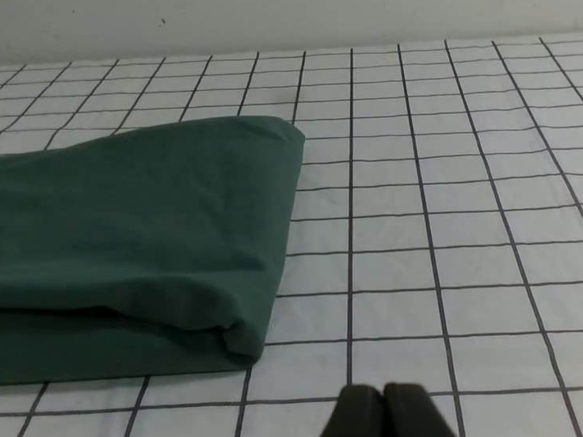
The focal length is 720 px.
I want the one farther from the camera, the spot at pixel (427, 171) or the spot at pixel (2, 233).
1: the spot at pixel (2, 233)
2: the spot at pixel (427, 171)
-> 2: the spot at pixel (427, 171)
Given the spot at pixel (580, 384) and the spot at pixel (45, 183), return the one closer to the camera.
1: the spot at pixel (45, 183)
2: the spot at pixel (580, 384)
-> 2: the spot at pixel (580, 384)
checking depth order, the spot at pixel (215, 346) or the spot at pixel (458, 220) nearer the camera?
1: the spot at pixel (458, 220)
2: the spot at pixel (215, 346)
-> 2: the spot at pixel (215, 346)
